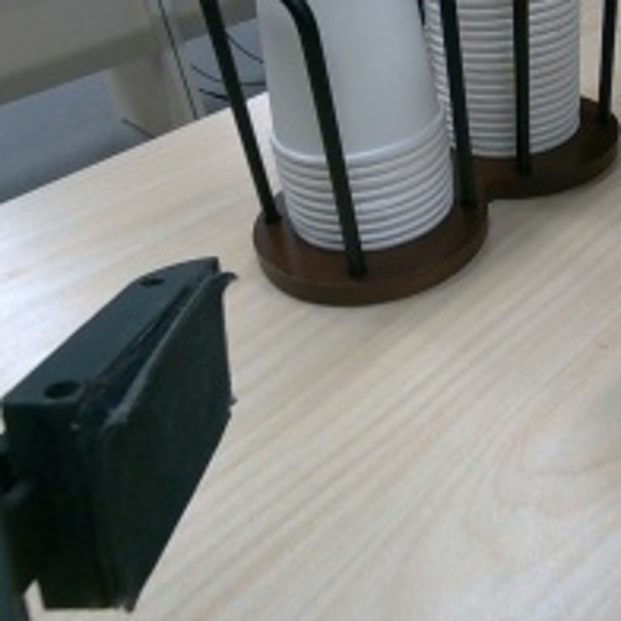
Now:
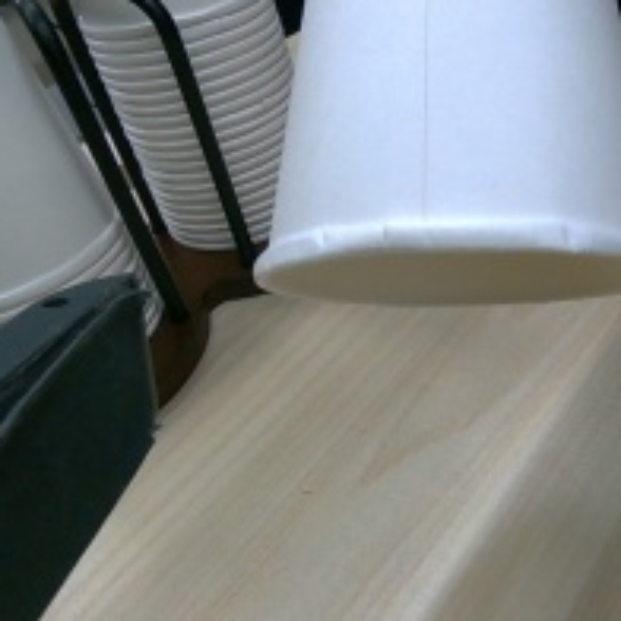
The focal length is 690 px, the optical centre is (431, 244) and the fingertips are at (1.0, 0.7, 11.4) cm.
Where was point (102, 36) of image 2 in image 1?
out of view
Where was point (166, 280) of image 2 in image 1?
[472, 169]
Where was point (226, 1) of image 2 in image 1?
out of view
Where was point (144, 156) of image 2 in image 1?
[464, 65]
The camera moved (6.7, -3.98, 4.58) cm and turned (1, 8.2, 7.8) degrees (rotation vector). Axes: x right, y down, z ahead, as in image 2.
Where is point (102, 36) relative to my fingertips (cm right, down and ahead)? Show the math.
Same point in image 1: out of view, so can't triangulate
Depth by eye ≈ 24.6 cm
Right of the camera = (x - centre x) × depth / focal length = (102 - 431) × 24.6 / 690 = -11.7 cm
Down from the camera = (y - centre y) × depth / focal length = (36 - 244) × 24.6 / 690 = -7.4 cm
From the fingertips = (right, down, depth) - fingertips = (-11.7, -7.4, 24.6) - (1.0, 0.7, 11.4) = (-12.7, -8.1, 13.2) cm
Is that point where the fingertips would close? no
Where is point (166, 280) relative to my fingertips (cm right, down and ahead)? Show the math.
Same point in image 1: (472, 169)
Lens distortion: small
Without the rotation = (472, 169) rotated by (-1, -8.2, -7.8) degrees = (364, 183)
Disparity in x = 364 - 166 = 198 px
Pixels from centre = 364 - 431 = -67 px
Depth = (focal length × move right - pixels from centre × move ahead) / disparity = (690 × 6.7 - (-67) × 4.58) / 198 = (4623 - (-306.86)) / 198 = 4929.86 / 198 = 24.9 cm
Right of the camera = (x - centre x) × depth / focal length = (166 - 431) × 24.9 / 690 = -9.6 cm
Down from the camera = (y - centre y) × depth / focal length = (280 - 244) × 24.9 / 690 = 1.3 cm
From the fingertips = (right, down, depth) - fingertips = (-9.6, 1.3, 24.9) - (1.0, 0.7, 11.4) = (-10.6, 0.6, 13.5) cm
Is that point where the fingertips would close? no
